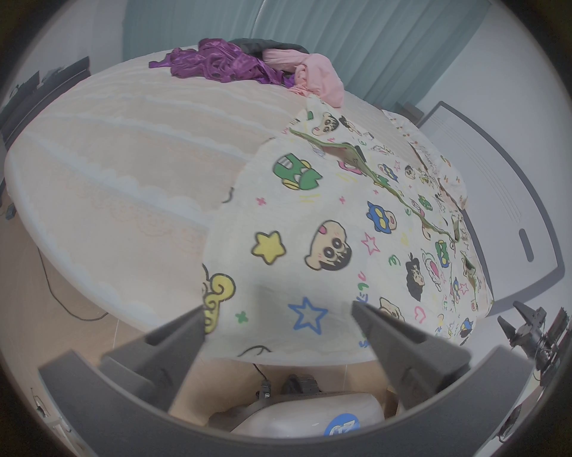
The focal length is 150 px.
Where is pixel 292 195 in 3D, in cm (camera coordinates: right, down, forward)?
(0.6, -2.8, 12.9)

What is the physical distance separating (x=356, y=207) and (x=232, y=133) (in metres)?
0.159

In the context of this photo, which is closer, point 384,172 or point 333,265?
point 333,265

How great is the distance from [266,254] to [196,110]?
8.36 inches

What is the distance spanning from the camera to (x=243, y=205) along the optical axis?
0.365 ft

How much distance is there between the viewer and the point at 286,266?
0.103 meters

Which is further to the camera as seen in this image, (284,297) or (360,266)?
(360,266)

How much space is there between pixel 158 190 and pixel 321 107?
0.275m

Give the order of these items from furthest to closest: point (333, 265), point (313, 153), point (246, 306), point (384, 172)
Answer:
point (384, 172) > point (313, 153) > point (333, 265) > point (246, 306)

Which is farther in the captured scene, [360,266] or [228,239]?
[360,266]

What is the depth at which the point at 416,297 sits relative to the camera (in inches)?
5.22

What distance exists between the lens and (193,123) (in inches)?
5.55

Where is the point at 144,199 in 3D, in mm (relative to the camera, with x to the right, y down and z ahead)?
(-101, -21, 87)

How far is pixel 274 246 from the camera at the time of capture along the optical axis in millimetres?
105

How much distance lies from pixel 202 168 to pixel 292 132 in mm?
141

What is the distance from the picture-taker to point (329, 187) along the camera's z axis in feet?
0.479

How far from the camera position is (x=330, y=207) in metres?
0.136

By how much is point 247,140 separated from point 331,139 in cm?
12.5

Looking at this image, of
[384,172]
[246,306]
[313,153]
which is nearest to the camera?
[246,306]

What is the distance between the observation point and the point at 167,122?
0.129m

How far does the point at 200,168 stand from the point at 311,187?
3.89 inches

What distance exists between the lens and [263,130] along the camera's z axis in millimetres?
178

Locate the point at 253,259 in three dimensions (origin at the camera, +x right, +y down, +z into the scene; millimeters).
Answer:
(-20, 20, 97)
